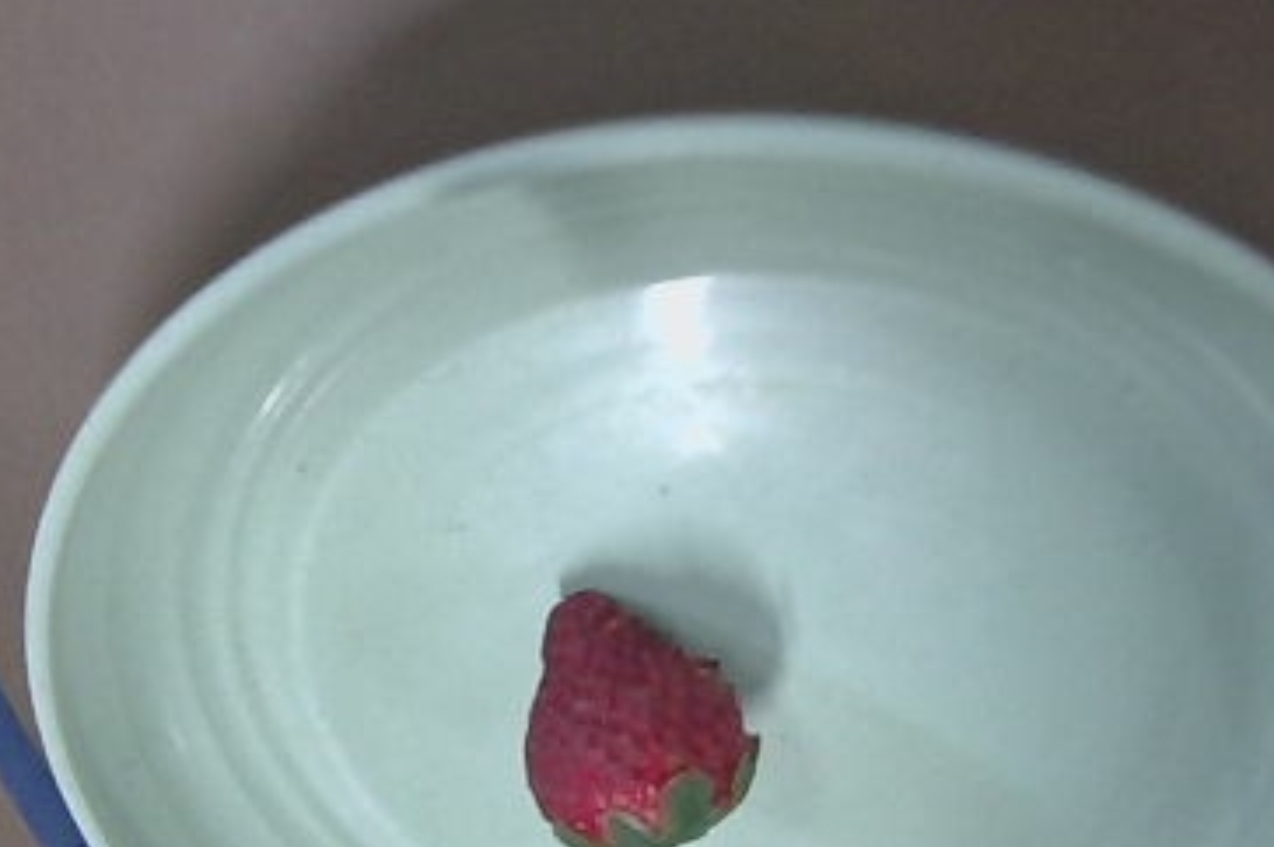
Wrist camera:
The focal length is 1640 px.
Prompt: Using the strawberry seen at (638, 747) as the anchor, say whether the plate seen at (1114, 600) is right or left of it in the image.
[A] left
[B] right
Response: [B]

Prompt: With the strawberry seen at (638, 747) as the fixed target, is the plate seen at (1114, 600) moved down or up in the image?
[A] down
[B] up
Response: [A]

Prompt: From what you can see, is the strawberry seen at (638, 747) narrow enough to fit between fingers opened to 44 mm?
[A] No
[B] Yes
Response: [B]

